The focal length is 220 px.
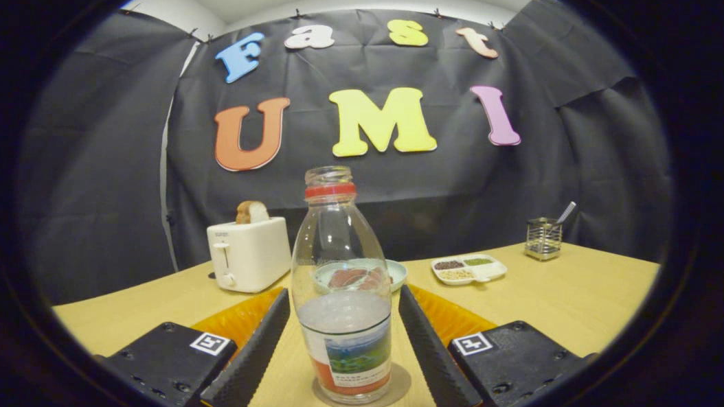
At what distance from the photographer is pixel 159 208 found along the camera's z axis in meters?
0.612

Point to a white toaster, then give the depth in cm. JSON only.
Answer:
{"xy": [249, 250], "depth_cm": 37.7}

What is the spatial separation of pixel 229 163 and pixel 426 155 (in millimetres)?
669

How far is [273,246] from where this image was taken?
0.459 meters

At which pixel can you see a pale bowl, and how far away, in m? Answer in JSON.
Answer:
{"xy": [398, 272], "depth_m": 0.413}

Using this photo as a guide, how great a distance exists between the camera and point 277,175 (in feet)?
2.213

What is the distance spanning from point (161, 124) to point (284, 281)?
2.987 ft

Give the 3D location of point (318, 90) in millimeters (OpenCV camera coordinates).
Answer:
(-149, -467, 706)

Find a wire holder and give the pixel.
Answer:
(544,237)

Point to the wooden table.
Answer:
[571,307]

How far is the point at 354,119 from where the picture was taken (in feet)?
2.270

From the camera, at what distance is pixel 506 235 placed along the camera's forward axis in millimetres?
660

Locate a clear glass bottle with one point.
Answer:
[343,250]

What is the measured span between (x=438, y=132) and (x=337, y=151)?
342 millimetres

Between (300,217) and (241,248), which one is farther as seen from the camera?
(300,217)

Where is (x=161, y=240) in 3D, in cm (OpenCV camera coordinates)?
(-76.9, 16.5, 60.1)

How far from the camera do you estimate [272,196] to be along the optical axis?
2.184 ft

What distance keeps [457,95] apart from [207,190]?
100.8 cm

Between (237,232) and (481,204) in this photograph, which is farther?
(481,204)

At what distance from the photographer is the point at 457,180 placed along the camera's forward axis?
0.667 m

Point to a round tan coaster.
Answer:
(400, 384)

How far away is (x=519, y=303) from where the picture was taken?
0.740 feet
